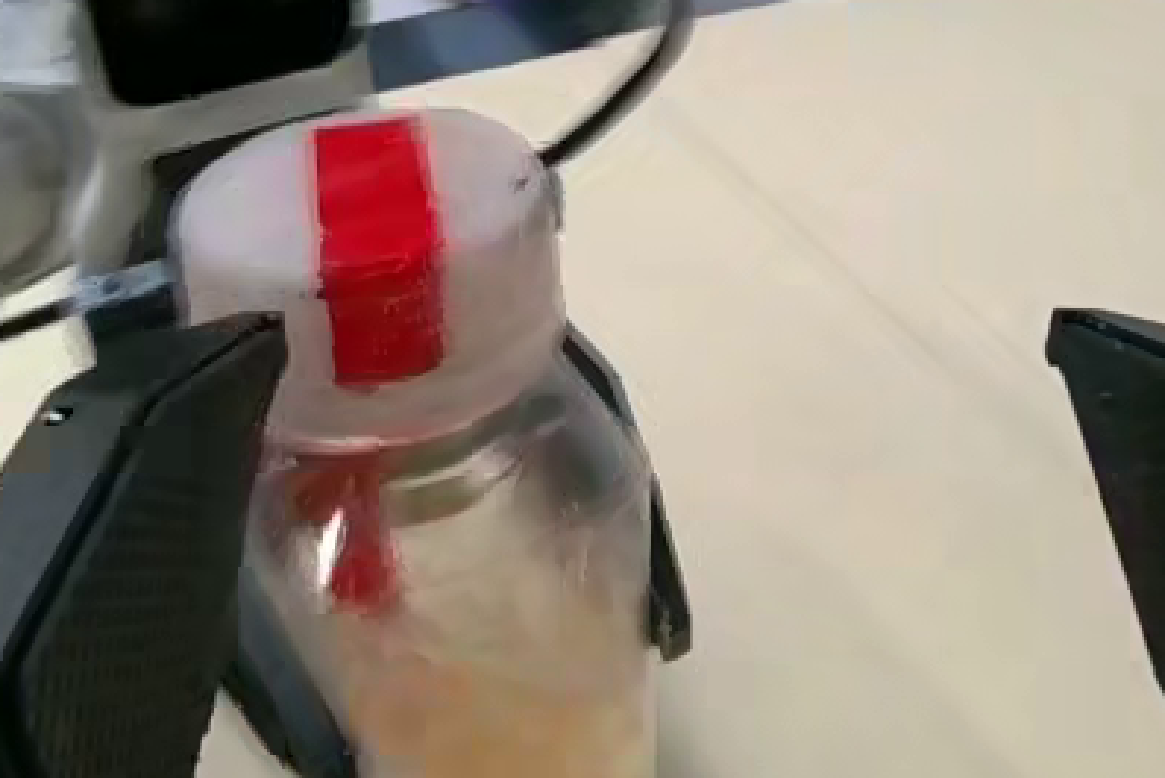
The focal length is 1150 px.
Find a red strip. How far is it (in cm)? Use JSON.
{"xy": [380, 230], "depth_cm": 11.9}
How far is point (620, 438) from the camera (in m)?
0.138
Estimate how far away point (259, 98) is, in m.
0.185
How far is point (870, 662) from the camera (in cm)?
32.3
